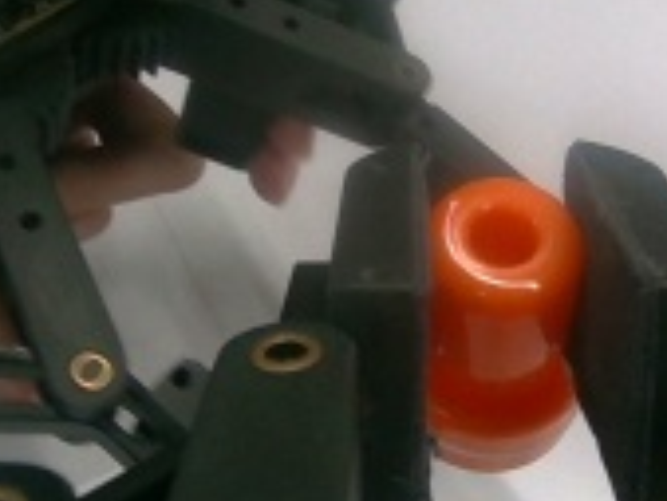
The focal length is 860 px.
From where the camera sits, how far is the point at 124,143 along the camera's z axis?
6.88 inches

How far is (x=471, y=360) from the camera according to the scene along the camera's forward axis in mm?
93

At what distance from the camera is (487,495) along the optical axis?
0.188 m

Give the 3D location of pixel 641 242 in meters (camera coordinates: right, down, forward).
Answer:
(0.028, -0.001, 0.075)

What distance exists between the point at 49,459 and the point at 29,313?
112mm

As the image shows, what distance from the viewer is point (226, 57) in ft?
0.468

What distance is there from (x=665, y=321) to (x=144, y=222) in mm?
226

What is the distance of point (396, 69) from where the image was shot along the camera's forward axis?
0.151 m

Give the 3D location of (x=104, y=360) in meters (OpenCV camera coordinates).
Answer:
(-0.030, 0.014, 0.120)

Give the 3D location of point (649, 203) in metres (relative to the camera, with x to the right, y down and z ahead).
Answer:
(0.031, -0.005, 0.081)

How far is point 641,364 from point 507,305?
0.017m

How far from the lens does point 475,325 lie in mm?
89

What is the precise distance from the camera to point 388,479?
7.5 centimetres

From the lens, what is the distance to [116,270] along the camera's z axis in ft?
0.867

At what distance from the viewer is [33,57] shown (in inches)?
4.99

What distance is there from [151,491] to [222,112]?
99 millimetres

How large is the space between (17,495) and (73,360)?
0.194 feet
